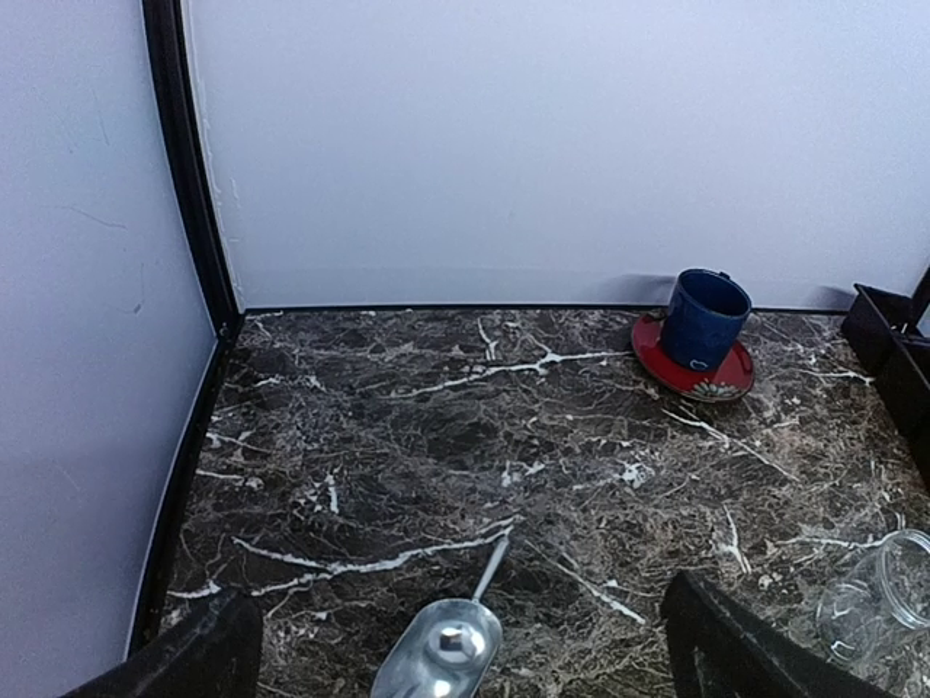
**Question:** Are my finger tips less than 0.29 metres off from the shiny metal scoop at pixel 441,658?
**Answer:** Yes.

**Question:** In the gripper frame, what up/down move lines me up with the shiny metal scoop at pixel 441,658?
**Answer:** Down by 0.186 metres.

